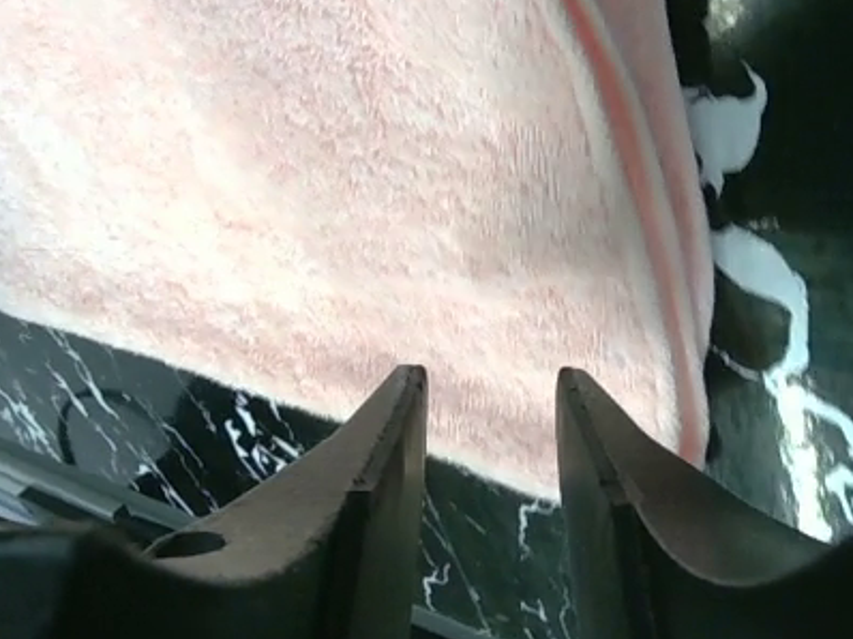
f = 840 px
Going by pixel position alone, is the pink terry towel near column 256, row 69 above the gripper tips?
Yes.
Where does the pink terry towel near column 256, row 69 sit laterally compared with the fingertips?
5.0cm to the left.
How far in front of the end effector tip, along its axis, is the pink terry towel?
6.7cm.
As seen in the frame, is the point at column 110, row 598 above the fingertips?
No.
